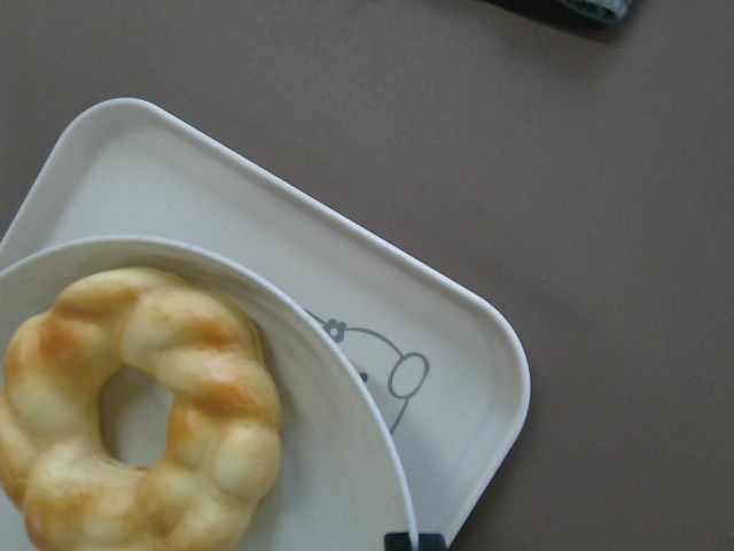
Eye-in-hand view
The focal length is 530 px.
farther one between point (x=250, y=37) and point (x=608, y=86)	point (x=250, y=37)
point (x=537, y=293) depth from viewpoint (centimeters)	19.3
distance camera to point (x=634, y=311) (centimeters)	18.6
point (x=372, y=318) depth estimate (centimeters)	20.5
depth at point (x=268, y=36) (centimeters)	22.8
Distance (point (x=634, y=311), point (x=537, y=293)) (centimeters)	3.3
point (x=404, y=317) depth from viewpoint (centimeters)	20.2
